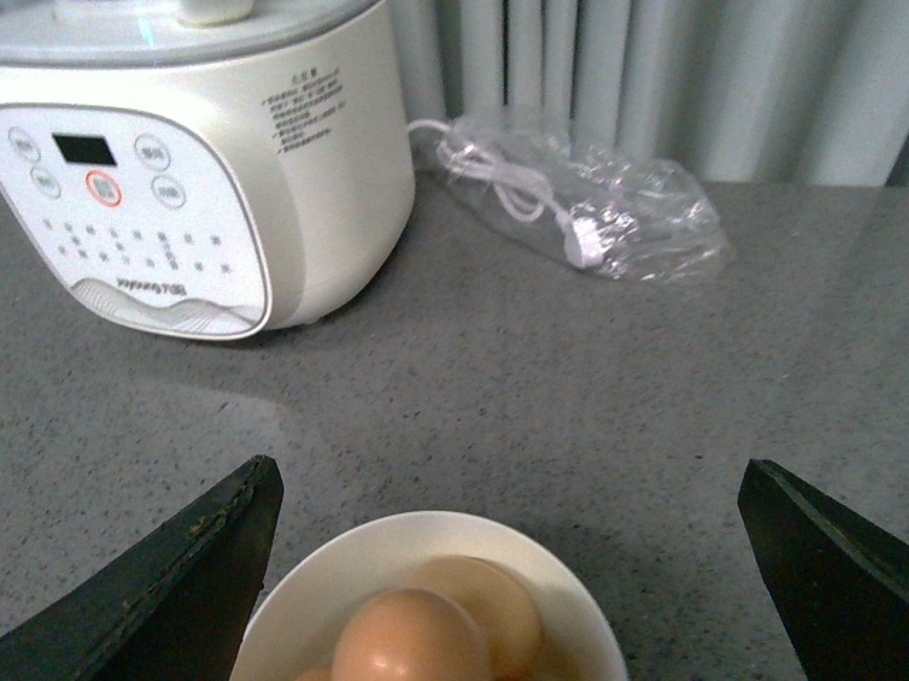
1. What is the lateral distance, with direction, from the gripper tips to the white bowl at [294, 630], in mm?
Left 61mm.
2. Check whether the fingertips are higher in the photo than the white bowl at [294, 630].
Yes.
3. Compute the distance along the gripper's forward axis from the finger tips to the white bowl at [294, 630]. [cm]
3.7cm.
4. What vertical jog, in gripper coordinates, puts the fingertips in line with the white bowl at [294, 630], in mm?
Down 103mm.
